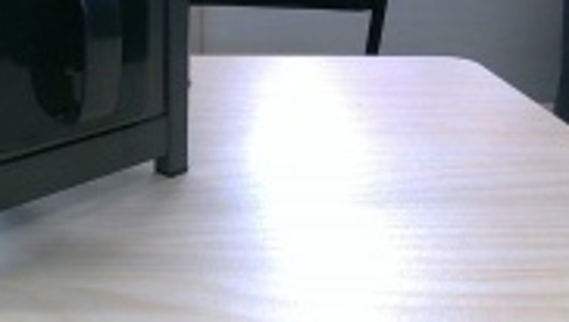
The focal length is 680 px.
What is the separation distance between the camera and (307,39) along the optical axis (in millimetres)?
1426

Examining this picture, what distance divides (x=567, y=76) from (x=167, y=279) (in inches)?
51.04

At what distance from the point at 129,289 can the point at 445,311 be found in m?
0.11

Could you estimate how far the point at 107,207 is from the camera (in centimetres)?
29.3

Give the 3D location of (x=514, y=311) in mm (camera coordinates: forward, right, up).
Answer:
(243, 76, -50)

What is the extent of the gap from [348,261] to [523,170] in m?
0.15

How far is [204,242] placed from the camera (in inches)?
10.66

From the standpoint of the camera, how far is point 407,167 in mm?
360

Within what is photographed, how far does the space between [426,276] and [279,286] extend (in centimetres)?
5.5

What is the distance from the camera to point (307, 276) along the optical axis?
0.25 metres

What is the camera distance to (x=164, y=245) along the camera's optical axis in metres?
0.27

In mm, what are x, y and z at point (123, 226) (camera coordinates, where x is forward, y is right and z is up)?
(279, -67, -27)

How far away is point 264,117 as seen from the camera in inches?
16.83

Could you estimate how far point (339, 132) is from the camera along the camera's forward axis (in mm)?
407

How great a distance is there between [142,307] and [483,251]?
13.7 centimetres

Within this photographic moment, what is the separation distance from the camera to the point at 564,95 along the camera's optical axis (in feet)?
4.56

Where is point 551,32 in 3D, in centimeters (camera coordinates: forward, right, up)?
(167.8, 63.0, 30.8)
